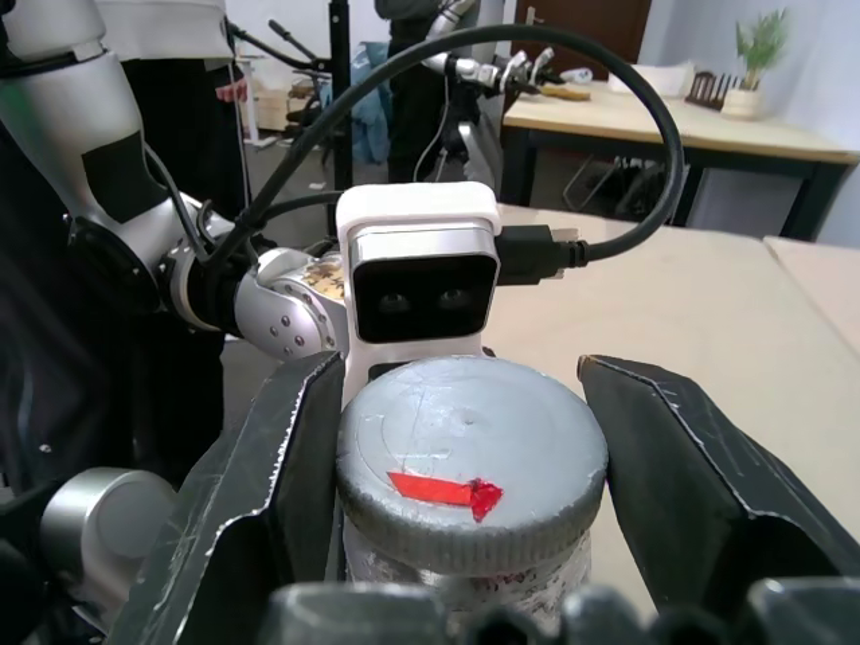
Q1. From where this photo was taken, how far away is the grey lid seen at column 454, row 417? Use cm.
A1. 9 cm

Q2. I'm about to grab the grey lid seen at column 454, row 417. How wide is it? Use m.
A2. 0.04 m

